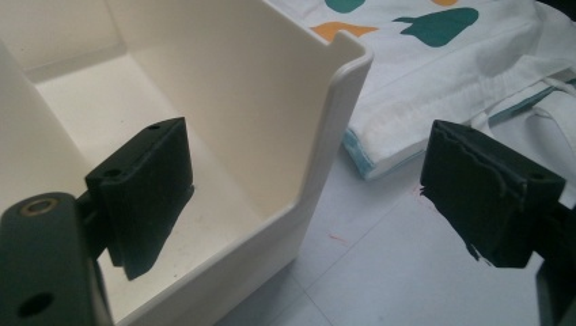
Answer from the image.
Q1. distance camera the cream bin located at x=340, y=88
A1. Close to 7.5 cm.

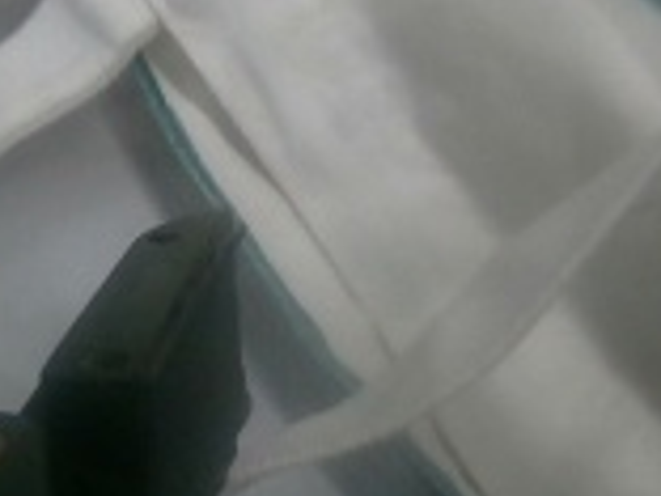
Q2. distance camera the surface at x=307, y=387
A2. Close to 16.6 cm.

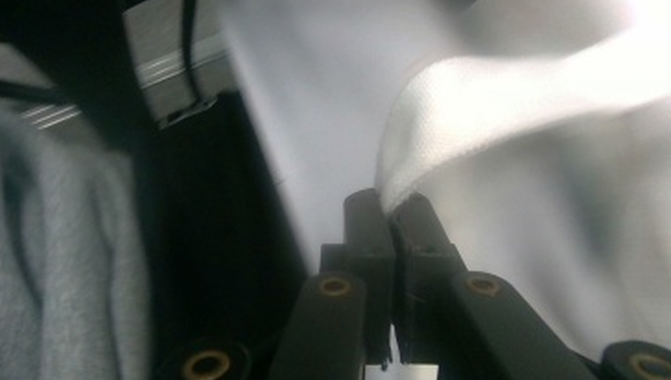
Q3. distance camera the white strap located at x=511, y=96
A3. Close to 14.5 cm.

